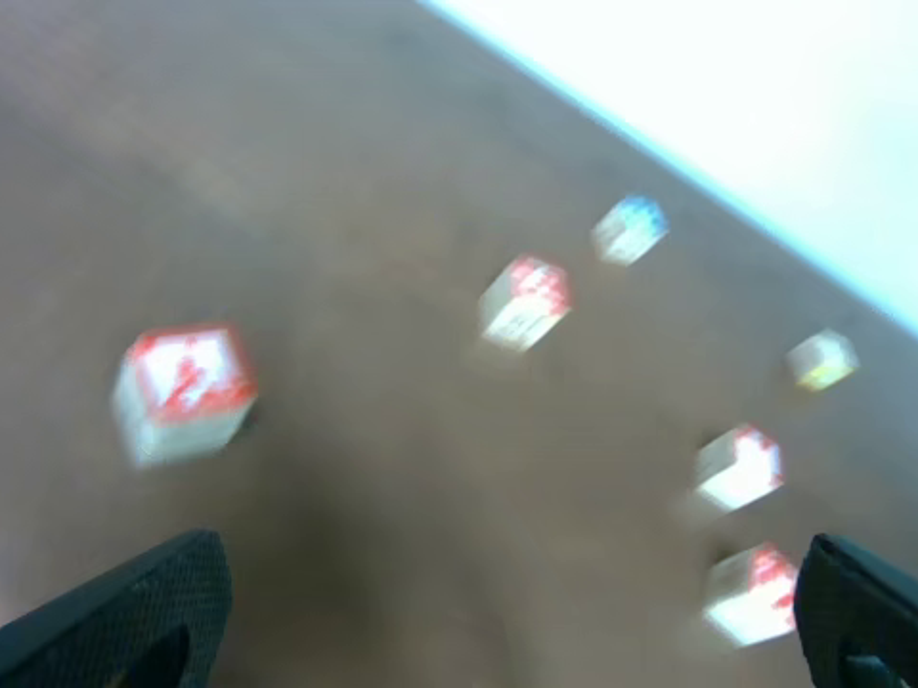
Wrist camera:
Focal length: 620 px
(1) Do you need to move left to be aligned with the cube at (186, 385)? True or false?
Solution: True
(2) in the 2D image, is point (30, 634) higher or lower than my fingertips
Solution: Lower
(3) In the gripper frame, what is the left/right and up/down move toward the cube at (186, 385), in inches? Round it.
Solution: 4 inches left, 1 inch down
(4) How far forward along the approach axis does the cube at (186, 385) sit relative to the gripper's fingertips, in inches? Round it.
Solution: Around 4 inches
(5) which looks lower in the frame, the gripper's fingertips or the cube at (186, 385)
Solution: The gripper's fingertips
